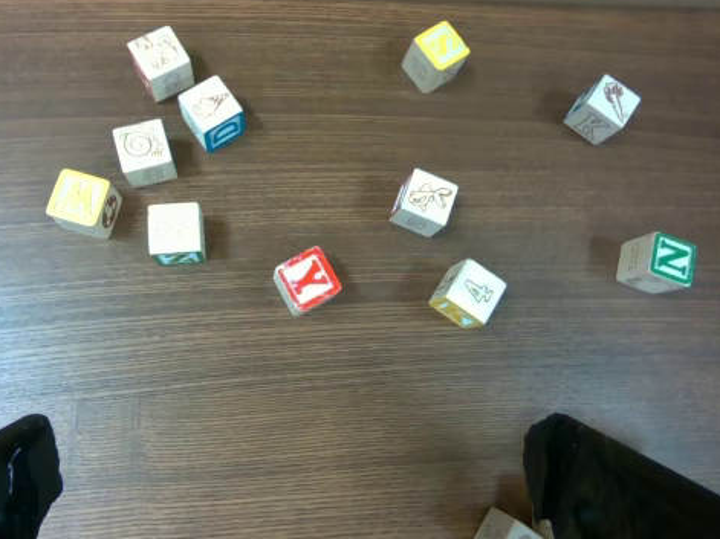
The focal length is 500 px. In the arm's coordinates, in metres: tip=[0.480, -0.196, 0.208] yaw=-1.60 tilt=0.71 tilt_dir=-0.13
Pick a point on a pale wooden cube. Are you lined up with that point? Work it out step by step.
Pale wooden cube: at (603, 109)
Where the gripper would land if it went straight down: (266, 406)
Gap right in the picture ~ 0.224 m
Gap up in the picture ~ 0.199 m
Picture right, in the arm's axes = (cos(yaw), sin(yaw)) = (cos(-1.60), sin(-1.60)) = (-0.029, -1.000)
Picture up, in the arm's axes = (-sin(yaw), cos(yaw)) = (1.000, -0.029)
Move = gap right * picture right + gap up * picture up = 0.224 * (-0.029, -1.000) + 0.199 * (1.000, -0.029) = (0.193, -0.230) m
Target = tip + move = (0.480, -0.196) + (0.193, -0.230) = (0.673, -0.426) m
Length of the move = sqrt(0.193**2 + (-0.230)**2) = 0.300 m
Lined up (within 0.02 m)? 0.300 >= 0.02, so no
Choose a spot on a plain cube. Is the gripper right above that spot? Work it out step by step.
Plain cube: at (427, 196)
Where the gripper would land if it went straight down: (266, 406)
Gap right in the picture ~ 0.096 m
Gap up in the picture ~ 0.129 m
Picture right, in the arm's axes = (cos(yaw), sin(yaw)) = (cos(-1.60), sin(-1.60)) = (-0.029, -1.000)
Picture up, in the arm's axes = (-sin(yaw), cos(yaw)) = (1.000, -0.029)
Move = gap right * picture right + gap up * picture up = 0.096 * (-0.029, -1.000) + 0.129 * (1.000, -0.029) = (0.126, -0.100) m
Target = tip + move = (0.480, -0.196) + (0.126, -0.100) = (0.606, -0.296) m
Length of the move = sqrt(0.126**2 + (-0.100)**2) = 0.161 m
Lined up (within 0.02 m)? 0.161 >= 0.02, so no
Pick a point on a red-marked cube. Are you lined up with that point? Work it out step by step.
Red-marked cube: at (304, 277)
Where the gripper would land if it went straight down: (266, 406)
Gap right in the picture ~ 0.020 m
Gap up in the picture ~ 0.075 m
Picture right, in the arm's axes = (cos(yaw), sin(yaw)) = (cos(-1.60), sin(-1.60)) = (-0.029, -1.000)
Picture up, in the arm's axes = (-sin(yaw), cos(yaw)) = (1.000, -0.029)
Move = gap right * picture right + gap up * picture up = 0.020 * (-0.029, -1.000) + 0.075 * (1.000, -0.029) = (0.074, -0.022) m
Target = tip + move = (0.480, -0.196) + (0.074, -0.022) = (0.554, -0.218) m
Length of the move = sqrt(0.074**2 + (-0.022)**2) = 0.077 m
Lined up (within 0.02 m)? 0.077 >= 0.02, so no
